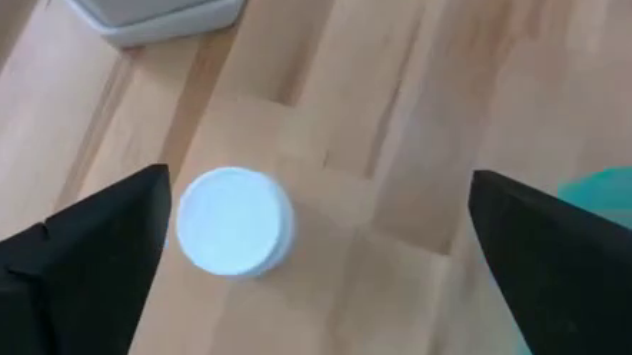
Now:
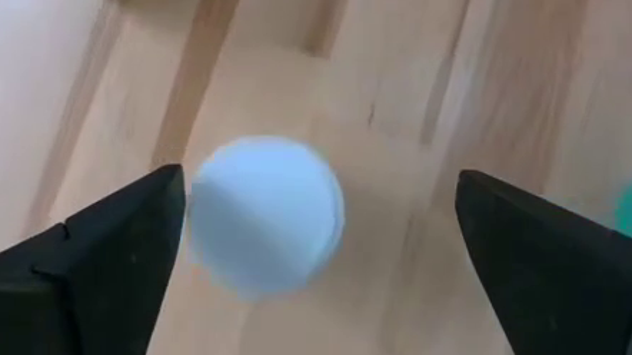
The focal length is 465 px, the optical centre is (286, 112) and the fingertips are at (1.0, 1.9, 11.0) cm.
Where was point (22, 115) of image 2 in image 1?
[48, 143]
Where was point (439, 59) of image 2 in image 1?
[381, 112]
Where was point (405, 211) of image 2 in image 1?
[350, 231]
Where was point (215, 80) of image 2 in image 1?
[204, 121]
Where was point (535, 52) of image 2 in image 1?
[456, 110]
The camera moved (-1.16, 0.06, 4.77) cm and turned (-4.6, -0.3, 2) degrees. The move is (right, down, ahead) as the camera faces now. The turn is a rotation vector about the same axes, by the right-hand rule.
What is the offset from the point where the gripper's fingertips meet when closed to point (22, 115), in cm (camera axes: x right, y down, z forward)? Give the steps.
Match in image 1: (48, 143)
Lens distortion: small
Without the rotation = (48, 143) rotated by (4.6, 0.3, -2) degrees = (52, 114)
Disparity in x = 52 − 22 = 30 px
Pixels from centre = 52 − 286 = -234 px
Depth = (focal length × move right − pixels from centre × move ahead) ÷ disparity = (465 × (-1.16) − (-234) × 4.77) ÷ 30 = (-539.4 − (-1116.18)) ÷ 30 = 576.78 ÷ 30 = 19.2 cm
Right of the camera = (x − centre x) × depth ÷ focal length = (22 − 286) × 19.2 ÷ 465 = -10.9 cm
Down from the camera = (y − centre y) × depth ÷ focal length = (115 − 112) × 19.2 ÷ 465 = 0.1 cm
Offset = (right, down, depth) − fingertips = (-10.9, 0.1, 19.2) − (1.0, 1.9, 11.0) = (-11.9, -1.8, 8.2) cm
Between the fingers? no
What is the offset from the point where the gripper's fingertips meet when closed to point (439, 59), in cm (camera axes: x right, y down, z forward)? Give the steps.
Match in image 1: (381, 112)
Lens distortion: small
Without the rotation = (381, 112) rotated by (4.6, 0.3, -2) degrees = (383, 71)
Disparity in x = 383 − 439 = -56 px
Pixels from centre = 383 − 286 = 97 px
Depth = (focal length × move right − pixels from centre × move ahead) ÷ disparity = (465 × (-1.16) − 97 × 4.77) ÷ (-56) = (-539.4 − 462.69) ÷ (-56) = -1002.09 ÷ (-56) = 17.9 cm
Right of the camera = (x − centre x) × depth ÷ focal length = (439 − 286) × 17.9 ÷ 465 = 5.9 cm
Down from the camera = (y − centre y) × depth ÷ focal length = (59 − 112) × 17.9 ÷ 465 = -2.0 cm
Offset = (right, down, depth) − fingertips = (5.9, -2.0, 17.9) − (1.0, 1.9, 11.0) = (4.9, -3.9, 6.9) cm
Between the fingers? no
